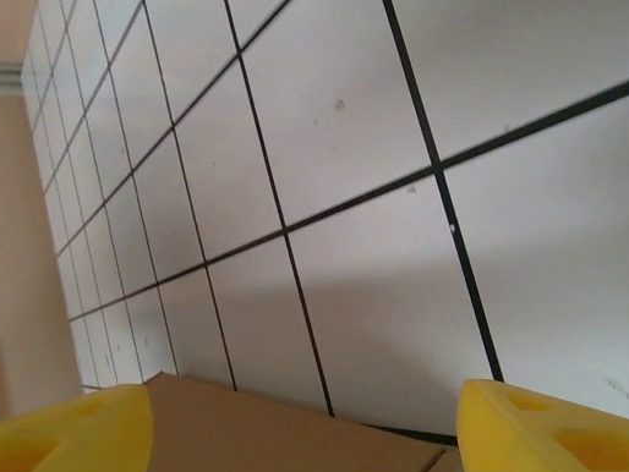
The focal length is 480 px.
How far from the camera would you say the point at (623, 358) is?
5.4 inches
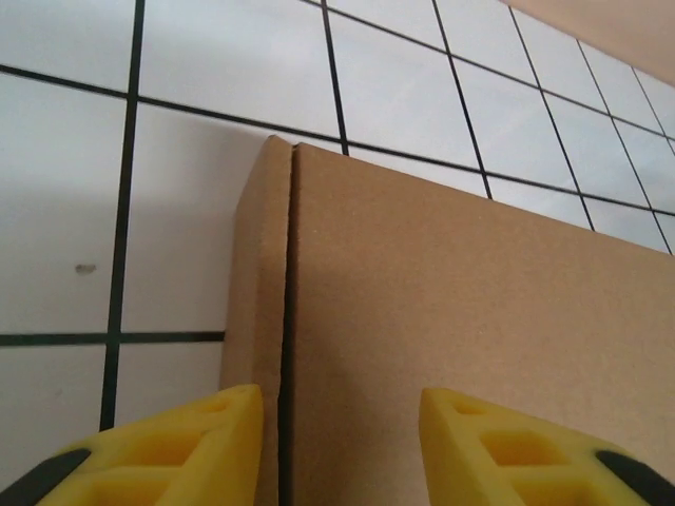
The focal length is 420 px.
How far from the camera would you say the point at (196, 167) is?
6.8 inches
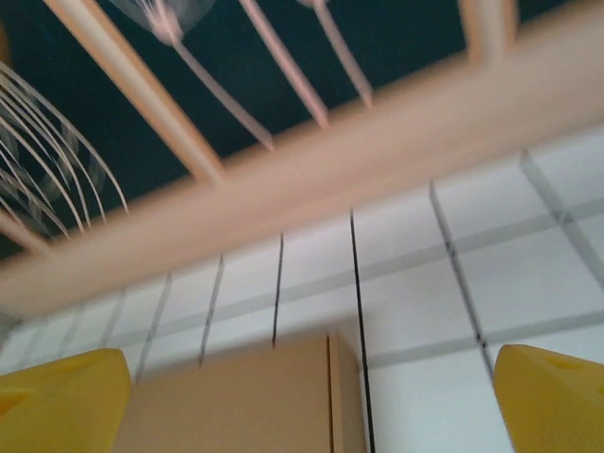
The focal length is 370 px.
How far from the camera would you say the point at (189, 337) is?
18.4 inches
